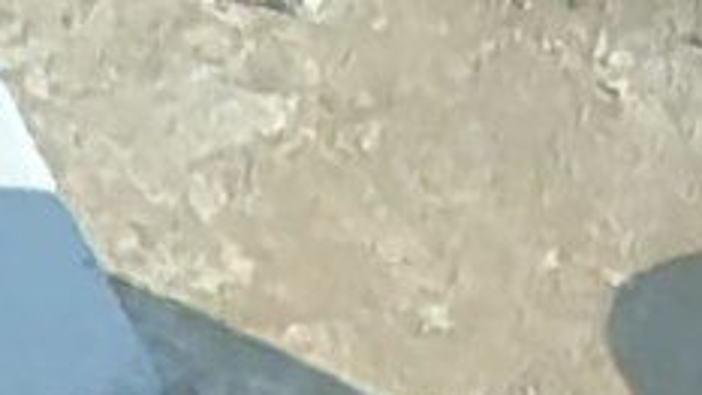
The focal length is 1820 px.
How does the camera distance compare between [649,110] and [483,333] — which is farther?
[649,110]

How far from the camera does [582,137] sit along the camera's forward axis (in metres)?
0.851

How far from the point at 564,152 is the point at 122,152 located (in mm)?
206

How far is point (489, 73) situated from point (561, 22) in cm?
4.7

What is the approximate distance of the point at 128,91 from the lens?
881 millimetres

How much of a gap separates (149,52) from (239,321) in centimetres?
17.8

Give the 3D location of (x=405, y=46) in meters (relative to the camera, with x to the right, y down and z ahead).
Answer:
(0.026, -0.074, 0.902)

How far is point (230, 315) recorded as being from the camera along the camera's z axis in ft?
2.588

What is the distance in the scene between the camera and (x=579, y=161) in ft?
2.754

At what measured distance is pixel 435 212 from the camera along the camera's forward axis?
2.695ft

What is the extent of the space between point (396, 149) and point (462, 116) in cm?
4.1

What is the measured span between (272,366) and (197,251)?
73 mm

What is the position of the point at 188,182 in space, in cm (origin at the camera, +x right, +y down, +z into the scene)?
(-7.5, -0.7, 84.2)

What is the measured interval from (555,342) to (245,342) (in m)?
0.131

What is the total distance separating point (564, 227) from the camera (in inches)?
32.09

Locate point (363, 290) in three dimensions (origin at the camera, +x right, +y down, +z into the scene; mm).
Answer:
(5, 41, 793)

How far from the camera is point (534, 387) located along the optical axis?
0.749m

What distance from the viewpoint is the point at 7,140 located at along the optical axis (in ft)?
2.438

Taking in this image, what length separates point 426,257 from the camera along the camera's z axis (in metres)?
0.806
